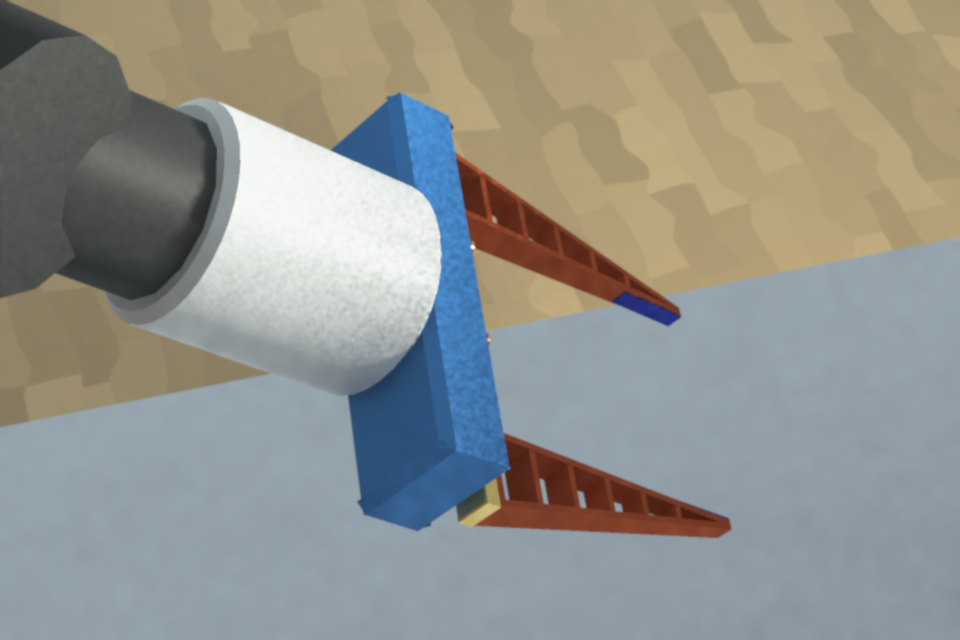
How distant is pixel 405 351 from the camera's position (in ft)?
1.932

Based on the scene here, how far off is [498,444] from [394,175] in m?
0.093

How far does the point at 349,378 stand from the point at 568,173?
1.997 m

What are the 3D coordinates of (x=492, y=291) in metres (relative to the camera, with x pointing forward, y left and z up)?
(2.413, -0.014, 0.033)

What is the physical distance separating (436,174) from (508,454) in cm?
8.7

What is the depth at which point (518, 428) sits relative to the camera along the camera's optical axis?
1072 mm

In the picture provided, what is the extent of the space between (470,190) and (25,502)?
17.14 inches

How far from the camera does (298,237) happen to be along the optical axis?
0.558 metres

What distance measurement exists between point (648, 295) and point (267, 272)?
0.646ft

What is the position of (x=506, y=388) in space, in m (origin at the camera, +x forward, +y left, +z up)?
(1.094, -0.014, -0.036)

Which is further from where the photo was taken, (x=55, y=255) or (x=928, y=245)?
(x=928, y=245)

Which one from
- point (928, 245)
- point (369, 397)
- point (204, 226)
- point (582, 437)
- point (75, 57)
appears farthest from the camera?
point (928, 245)

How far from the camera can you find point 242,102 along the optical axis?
2.668 m

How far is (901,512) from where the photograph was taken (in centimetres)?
103.5

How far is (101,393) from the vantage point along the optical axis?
2.280 metres

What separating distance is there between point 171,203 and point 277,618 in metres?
0.469

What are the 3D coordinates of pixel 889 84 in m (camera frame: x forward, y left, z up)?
(2.722, -0.531, 0.305)

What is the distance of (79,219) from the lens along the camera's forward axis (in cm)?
52.9

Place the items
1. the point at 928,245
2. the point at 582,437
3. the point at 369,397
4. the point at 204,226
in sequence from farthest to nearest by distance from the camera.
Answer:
1. the point at 928,245
2. the point at 582,437
3. the point at 369,397
4. the point at 204,226

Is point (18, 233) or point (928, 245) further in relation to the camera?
point (928, 245)

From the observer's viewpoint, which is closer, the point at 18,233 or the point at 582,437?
the point at 18,233

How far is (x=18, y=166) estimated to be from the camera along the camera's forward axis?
504 millimetres

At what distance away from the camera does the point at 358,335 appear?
0.579m
